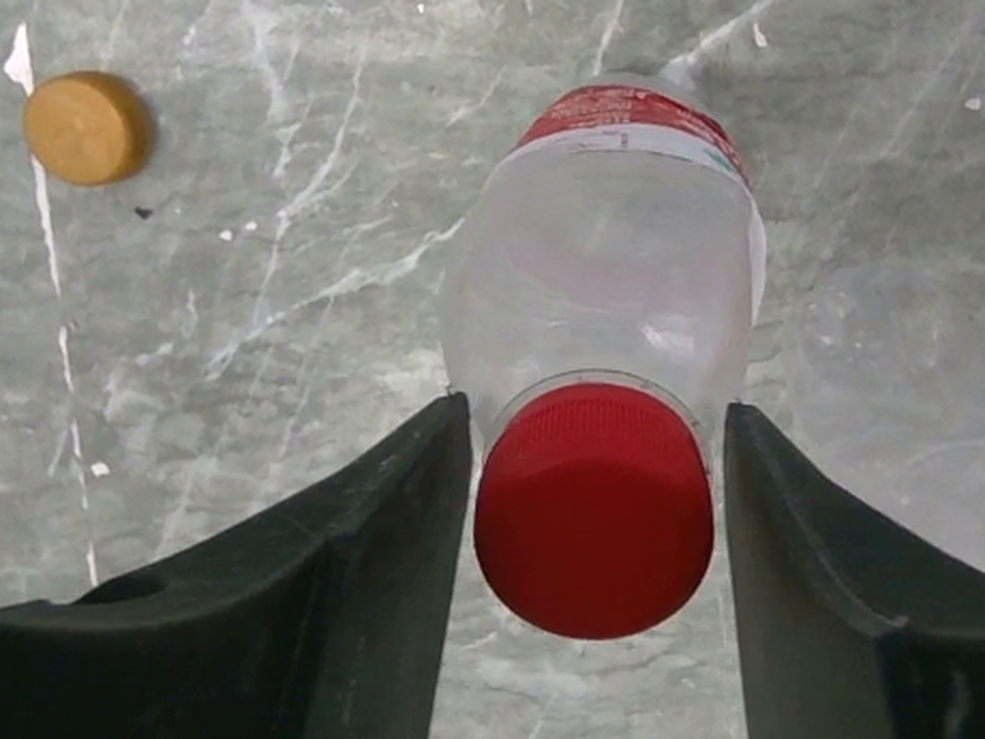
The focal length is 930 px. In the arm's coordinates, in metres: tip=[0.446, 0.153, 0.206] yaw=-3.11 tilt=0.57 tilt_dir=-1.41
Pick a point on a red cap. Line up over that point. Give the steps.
Red cap: pixel (596, 498)
Where the gripper would land: (593, 418)
Error right in the image ≈ 0.003 m
Error up in the image ≈ 0.001 m
Image right, in the arm's axes = (cos(yaw), sin(yaw)) = (cos(-3.11), sin(-3.11)) = (-1.000, -0.032)
Image up, in the arm's axes = (-sin(yaw), cos(yaw)) = (0.032, -1.000)
Move = error right × image right + error up × image up = 0.003 × (-1.000, -0.032) + 0.001 × (0.032, -1.000) = (-0.003, -0.001) m
New position = tip + move = (0.446, 0.153) + (-0.003, -0.001) = (0.443, 0.152) m
Distance to move = √((-0.003)² + (-0.001)²) = 0.003 m
Lined up before the move (within 0.02 m)? 0.003 < 0.02, so yes
